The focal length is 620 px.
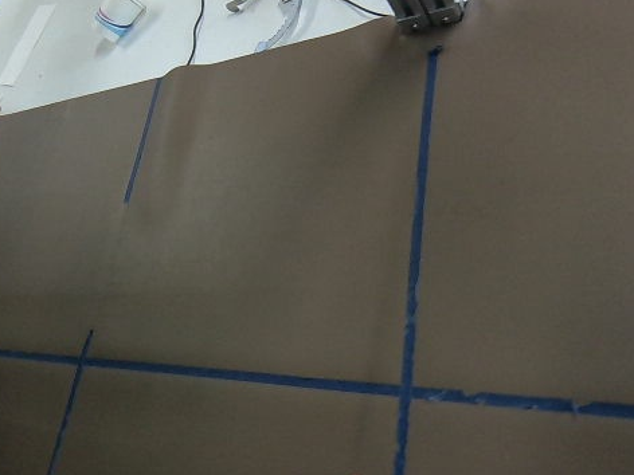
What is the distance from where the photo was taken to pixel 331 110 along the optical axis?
2.234 ft

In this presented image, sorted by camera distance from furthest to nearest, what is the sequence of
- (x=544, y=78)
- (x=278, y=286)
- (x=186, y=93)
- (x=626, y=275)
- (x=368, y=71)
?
(x=186, y=93) → (x=368, y=71) → (x=278, y=286) → (x=544, y=78) → (x=626, y=275)

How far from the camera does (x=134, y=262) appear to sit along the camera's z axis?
0.741 meters

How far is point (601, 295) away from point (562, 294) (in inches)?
1.06

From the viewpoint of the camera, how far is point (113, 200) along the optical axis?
0.806 meters

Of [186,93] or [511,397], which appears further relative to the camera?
[186,93]

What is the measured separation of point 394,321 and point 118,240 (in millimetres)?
392

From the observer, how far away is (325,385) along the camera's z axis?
557 millimetres

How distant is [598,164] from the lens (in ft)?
1.699

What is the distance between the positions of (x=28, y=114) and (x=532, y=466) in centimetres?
91.1

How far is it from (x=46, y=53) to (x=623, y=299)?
1209mm

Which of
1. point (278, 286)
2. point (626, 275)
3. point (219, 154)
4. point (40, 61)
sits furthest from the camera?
point (40, 61)

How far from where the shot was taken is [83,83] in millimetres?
1150

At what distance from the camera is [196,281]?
68.1cm

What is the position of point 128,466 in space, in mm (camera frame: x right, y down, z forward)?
(-193, 234, 628)

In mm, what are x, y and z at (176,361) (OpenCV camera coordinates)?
(-148, 131, 650)

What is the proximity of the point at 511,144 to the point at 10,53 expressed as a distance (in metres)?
1.219

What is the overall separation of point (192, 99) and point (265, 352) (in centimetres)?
37.5

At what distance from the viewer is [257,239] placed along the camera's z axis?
0.662 metres

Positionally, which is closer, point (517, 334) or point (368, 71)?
point (517, 334)

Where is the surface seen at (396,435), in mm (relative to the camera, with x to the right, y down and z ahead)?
(64, 160, 510)

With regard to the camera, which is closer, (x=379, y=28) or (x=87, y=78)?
(x=379, y=28)

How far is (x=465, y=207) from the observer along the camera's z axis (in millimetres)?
559
